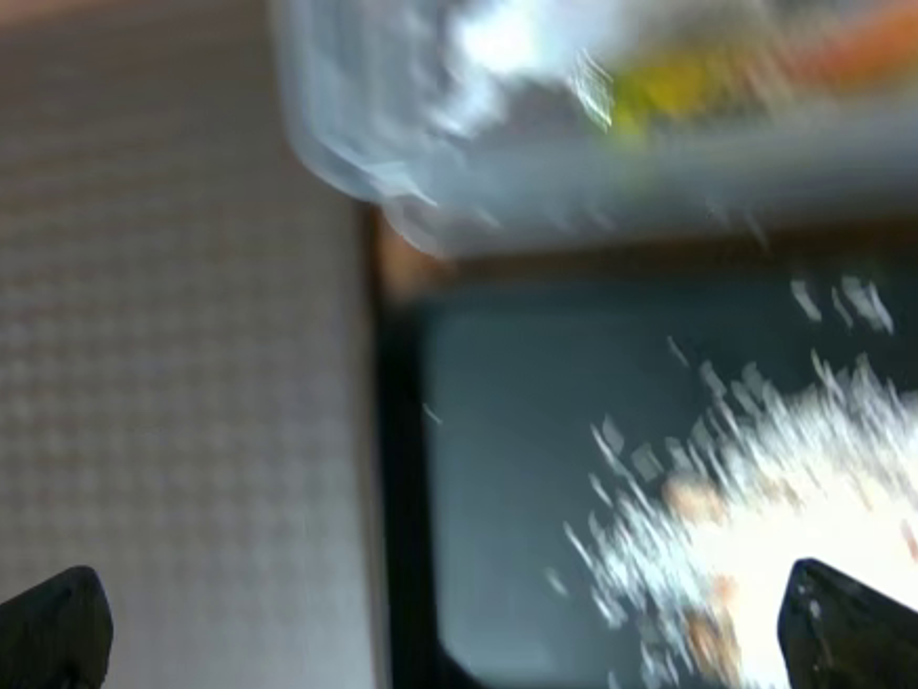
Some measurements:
Input: If the gripper were to line up with the black tray at column 517, row 360, would it shift left or right?
A. left
B. right
Output: B
Input: How far does the hand need to go straight ahead to be even with the black tray at column 517, row 360?
A. 0.560 m
B. 0.312 m
C. 0.174 m
D. 0.097 m
Output: C
